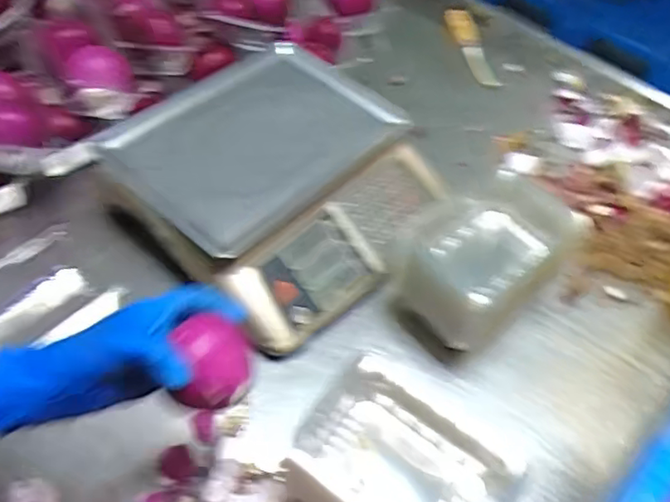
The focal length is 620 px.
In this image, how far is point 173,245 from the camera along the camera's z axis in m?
0.69

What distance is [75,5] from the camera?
81.8 centimetres

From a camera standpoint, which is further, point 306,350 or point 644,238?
point 644,238

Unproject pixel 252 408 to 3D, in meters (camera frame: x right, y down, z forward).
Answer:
(-0.089, 0.170, 0.662)

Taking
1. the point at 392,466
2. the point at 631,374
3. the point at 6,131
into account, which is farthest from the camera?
the point at 631,374

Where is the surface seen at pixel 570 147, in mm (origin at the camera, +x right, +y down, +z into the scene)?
(364, -160, 954)

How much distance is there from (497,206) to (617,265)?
0.20 metres

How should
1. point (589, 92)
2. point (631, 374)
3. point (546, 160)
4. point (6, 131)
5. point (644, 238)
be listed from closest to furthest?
point (6, 131)
point (631, 374)
point (644, 238)
point (546, 160)
point (589, 92)

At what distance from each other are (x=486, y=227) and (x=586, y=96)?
0.44 meters

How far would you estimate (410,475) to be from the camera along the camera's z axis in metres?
0.56

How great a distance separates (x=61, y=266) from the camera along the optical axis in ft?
2.32

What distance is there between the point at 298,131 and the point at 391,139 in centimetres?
12.2

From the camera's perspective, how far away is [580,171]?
92.0cm

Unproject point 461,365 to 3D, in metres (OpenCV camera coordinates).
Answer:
(0.149, 0.136, 0.728)

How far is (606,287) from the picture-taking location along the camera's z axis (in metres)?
0.80

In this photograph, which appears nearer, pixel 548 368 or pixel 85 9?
pixel 548 368

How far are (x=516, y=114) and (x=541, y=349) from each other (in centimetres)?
40.7

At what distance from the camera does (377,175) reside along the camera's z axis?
78.1 cm

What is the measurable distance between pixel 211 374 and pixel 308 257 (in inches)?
11.61

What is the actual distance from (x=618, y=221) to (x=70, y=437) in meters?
0.73

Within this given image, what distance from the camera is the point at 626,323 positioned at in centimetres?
78.6

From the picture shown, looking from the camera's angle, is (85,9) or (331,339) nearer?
(331,339)

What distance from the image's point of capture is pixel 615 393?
73.1cm
